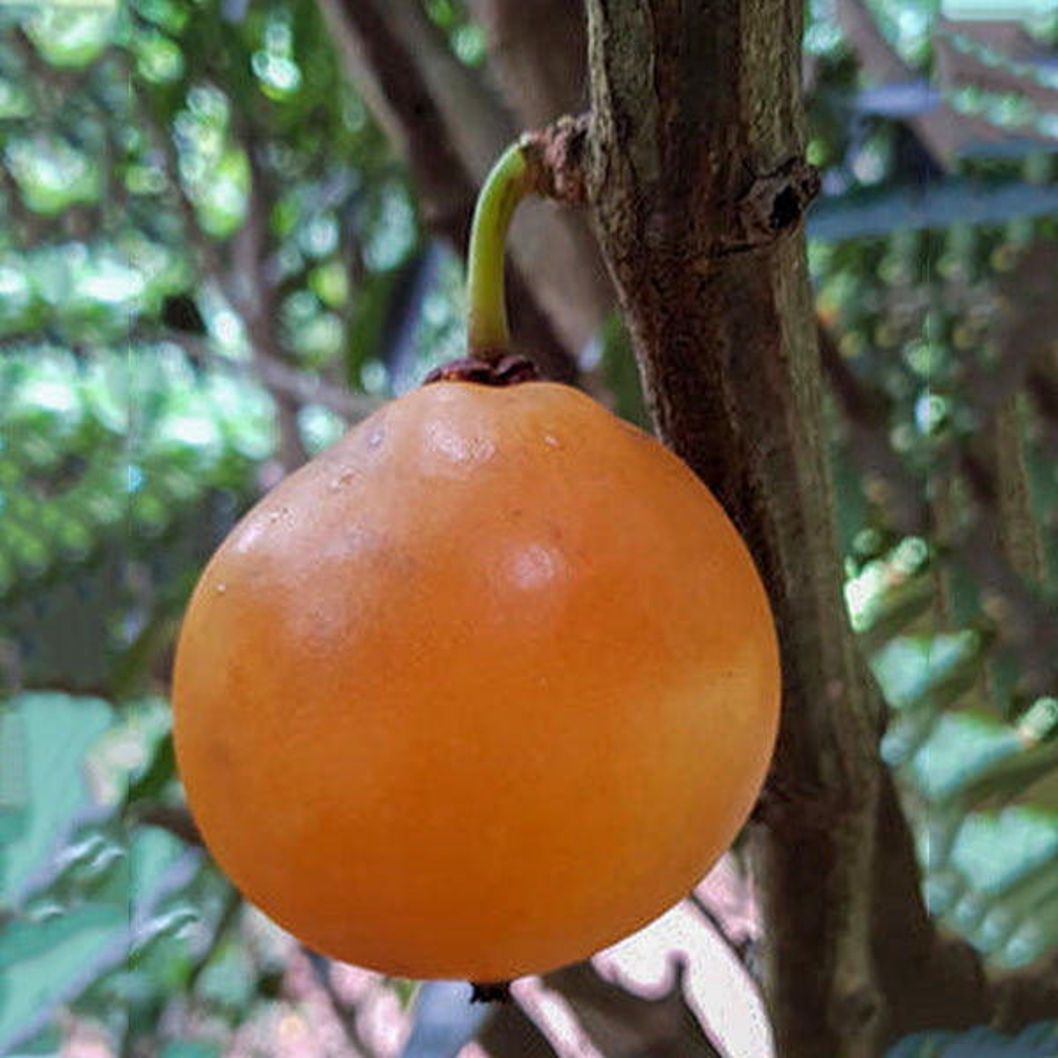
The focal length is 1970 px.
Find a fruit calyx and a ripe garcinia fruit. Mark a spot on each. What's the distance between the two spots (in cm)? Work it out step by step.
Fruit calyx: pixel (485, 371), depth ~ 20.5 cm
Ripe garcinia fruit: pixel (475, 686), depth ~ 17.6 cm
Offset across the image ~ 3.0 cm
Depth offset = 20.5 - 17.6 = 2.9 cm
Distance = sqrt(offset across the image**2 + depth offset**2) = sqrt(3.0**2 + 2.9**2) = 4.2 cm
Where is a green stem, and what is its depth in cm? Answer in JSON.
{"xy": [492, 254], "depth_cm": 20.7}
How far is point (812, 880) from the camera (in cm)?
24.8
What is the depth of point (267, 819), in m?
0.18
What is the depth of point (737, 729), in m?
0.19
